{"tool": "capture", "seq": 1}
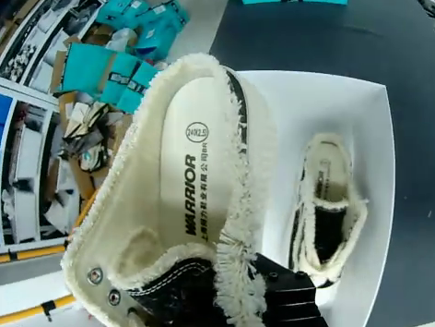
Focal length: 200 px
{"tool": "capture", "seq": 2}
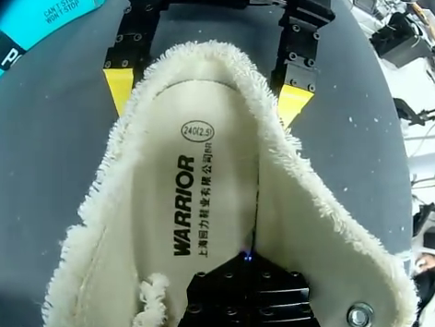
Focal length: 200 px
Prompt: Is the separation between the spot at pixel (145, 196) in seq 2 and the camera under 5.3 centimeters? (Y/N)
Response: N

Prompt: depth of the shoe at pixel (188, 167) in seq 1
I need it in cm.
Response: approx. 11.0 centimeters

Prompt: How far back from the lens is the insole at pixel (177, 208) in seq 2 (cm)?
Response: approx. 9.3 centimeters

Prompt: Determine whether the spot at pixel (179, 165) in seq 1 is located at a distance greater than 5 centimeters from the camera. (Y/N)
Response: Y

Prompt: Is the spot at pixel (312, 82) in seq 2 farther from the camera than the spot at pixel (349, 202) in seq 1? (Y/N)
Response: N

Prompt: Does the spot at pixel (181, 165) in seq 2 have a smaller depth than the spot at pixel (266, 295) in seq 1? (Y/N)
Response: N

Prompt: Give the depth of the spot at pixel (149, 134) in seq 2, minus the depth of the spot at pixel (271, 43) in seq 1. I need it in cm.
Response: -26.5 centimeters

